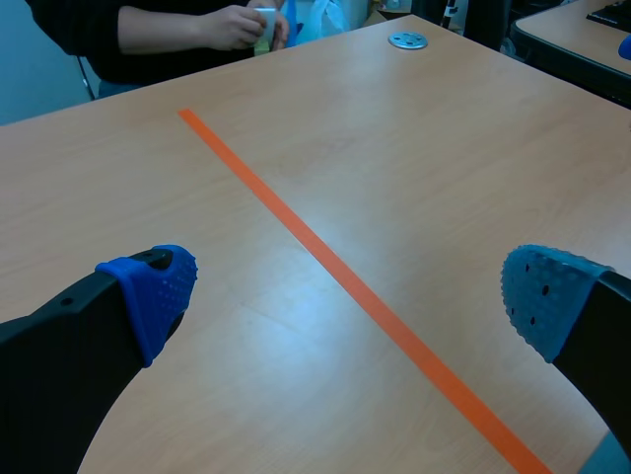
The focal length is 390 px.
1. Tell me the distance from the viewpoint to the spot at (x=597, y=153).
roughly 526 mm
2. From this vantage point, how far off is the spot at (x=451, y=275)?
roughly 377 mm
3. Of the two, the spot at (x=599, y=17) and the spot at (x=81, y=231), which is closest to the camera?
the spot at (x=81, y=231)
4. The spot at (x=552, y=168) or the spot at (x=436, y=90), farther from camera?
the spot at (x=436, y=90)
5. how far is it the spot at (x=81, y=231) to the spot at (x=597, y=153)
roughly 647 mm
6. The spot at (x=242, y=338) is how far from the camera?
roughly 326 mm
